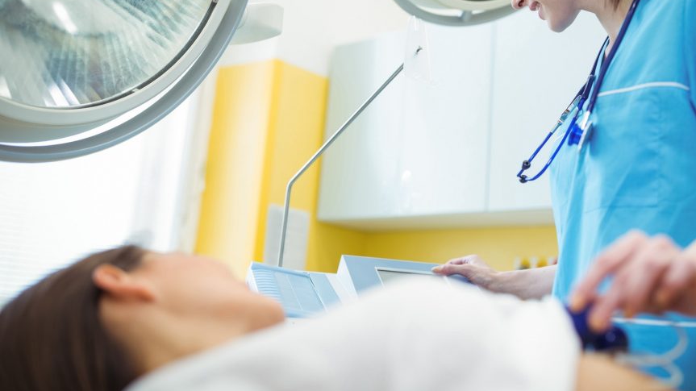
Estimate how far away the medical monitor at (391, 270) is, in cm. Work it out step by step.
Opposite edges: (338, 266), (435, 275)
Physical span ≈ 16.8 cm
Span in pixels = √((435 - 338)² + (275 - 266)²) = 97 px
Focal length ≈ 800 px
Distance from the camera = focal length × physical span / span in pixels = 800 × 16.8 / 97 = 138.6 cm
